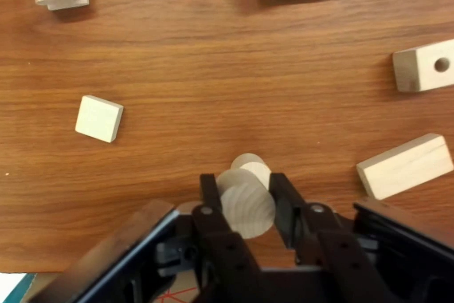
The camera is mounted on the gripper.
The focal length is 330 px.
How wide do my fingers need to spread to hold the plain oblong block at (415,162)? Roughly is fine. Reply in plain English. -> The physical width of the plain oblong block at (415,162) comes out to 3 centimetres.
